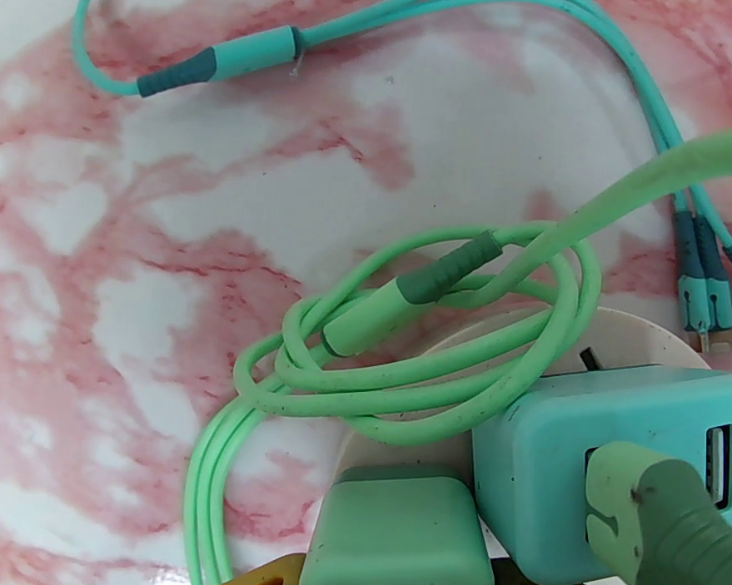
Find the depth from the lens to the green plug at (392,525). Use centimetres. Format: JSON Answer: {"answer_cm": 7.4}
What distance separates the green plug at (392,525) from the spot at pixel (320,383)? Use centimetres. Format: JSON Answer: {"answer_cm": 3.5}
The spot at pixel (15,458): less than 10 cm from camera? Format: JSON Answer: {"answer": false}
